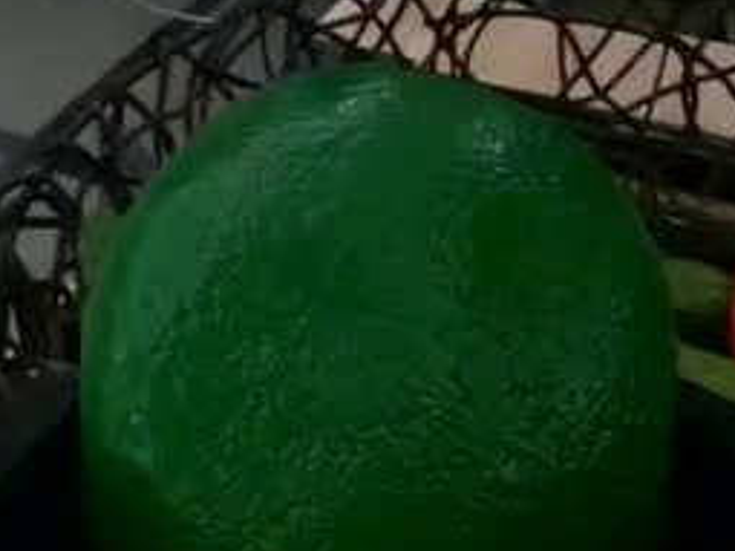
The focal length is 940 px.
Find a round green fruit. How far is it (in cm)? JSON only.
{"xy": [373, 396], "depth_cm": 7.9}
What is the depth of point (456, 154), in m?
0.087
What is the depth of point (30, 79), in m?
1.993
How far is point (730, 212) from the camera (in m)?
0.347
